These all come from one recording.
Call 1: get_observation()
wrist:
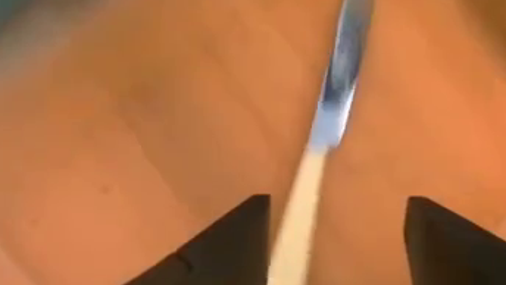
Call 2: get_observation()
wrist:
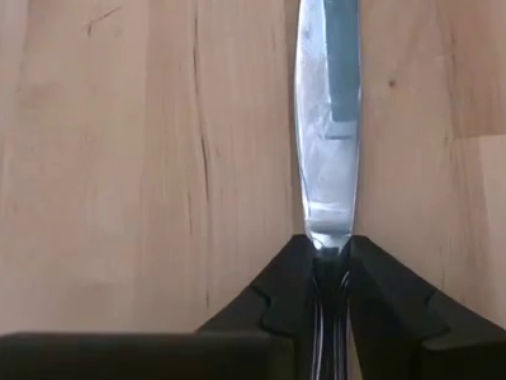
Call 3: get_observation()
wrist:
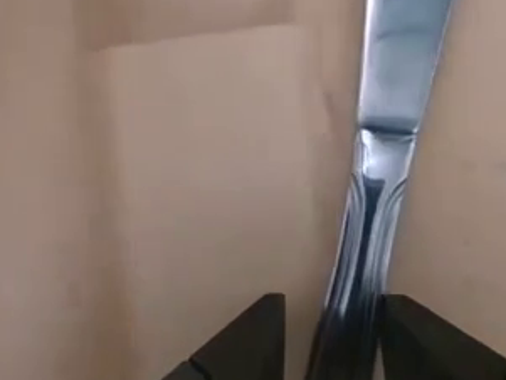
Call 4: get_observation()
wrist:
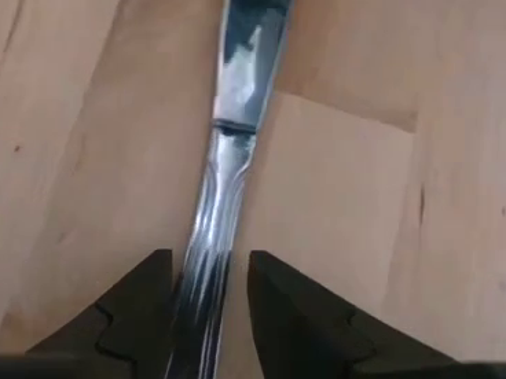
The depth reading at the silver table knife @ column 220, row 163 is 11.7 cm.
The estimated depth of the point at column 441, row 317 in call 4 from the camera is 12.7 cm.
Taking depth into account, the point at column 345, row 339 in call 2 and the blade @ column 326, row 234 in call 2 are 2.5 cm apart.
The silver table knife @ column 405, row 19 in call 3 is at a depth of 11.2 cm.
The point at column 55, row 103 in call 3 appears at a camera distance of 12.1 cm.
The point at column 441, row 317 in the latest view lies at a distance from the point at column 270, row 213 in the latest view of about 5.3 cm.
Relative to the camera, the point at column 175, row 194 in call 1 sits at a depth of 22.6 cm.
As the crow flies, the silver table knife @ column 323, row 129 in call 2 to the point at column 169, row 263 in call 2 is 5.5 cm.
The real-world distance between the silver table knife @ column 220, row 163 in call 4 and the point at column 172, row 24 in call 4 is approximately 4.4 cm.
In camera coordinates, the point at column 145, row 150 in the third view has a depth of 11.7 cm.
